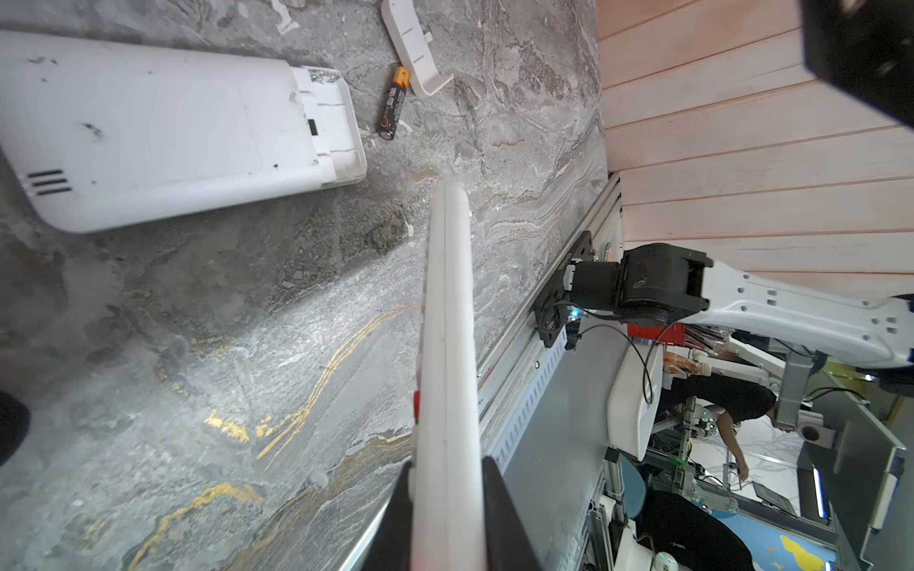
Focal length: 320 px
To line the batteries up vertically with the shorter white remote in the picture, must the batteries slide to the left?
=> yes
If the shorter white remote is struck on the side facing away from the batteries, which way does it get knocked from the camera's view, right or left?
=> right
If y grows downward from the top of the photo, does the long white remote control have a smaller y than the batteries?
=> no
For a loop over y counting up from 0 in top-left-origin pixel coordinates, which is reached first, the long white remote control or the shorter white remote?
=> the shorter white remote
Pulled directly away from the camera, would the batteries lead the way ahead of the shorter white remote?
=> yes
